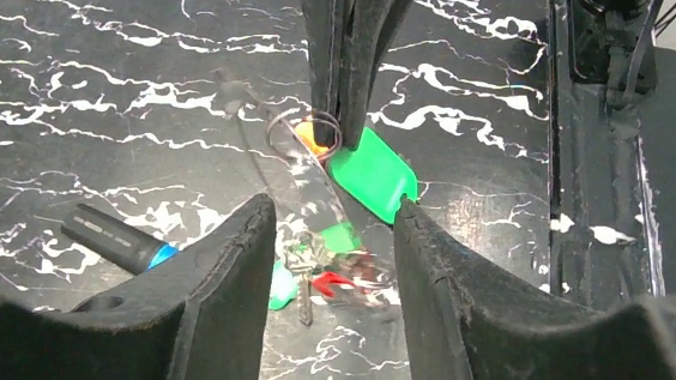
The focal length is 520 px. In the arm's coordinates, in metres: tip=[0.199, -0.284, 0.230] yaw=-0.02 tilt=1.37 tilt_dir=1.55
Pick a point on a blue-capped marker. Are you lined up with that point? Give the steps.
Blue-capped marker: at (94, 228)
Spot straight below the gripper: (324, 323)
Gap right in the picture ≈ -0.156 m
Gap up in the picture ≈ 0.057 m
Picture right, in the arm's axes = (cos(yaw), sin(yaw)) = (cos(-0.02), sin(-0.02)) = (1.000, -0.020)
Picture up, in the arm's axes = (-sin(yaw), cos(yaw)) = (0.020, 1.000)
Move = gap right × picture right + gap up × picture up = -0.156 × (1.000, -0.020) + 0.057 × (0.020, 1.000) = (-0.155, 0.060) m
New position = tip + move = (0.199, -0.284) + (-0.155, 0.060) = (0.044, -0.224) m
Length of the move = √((-0.155)² + 0.060²) = 0.166 m
Lined up (within 0.02 m)? 0.166 ≥ 0.02, so no
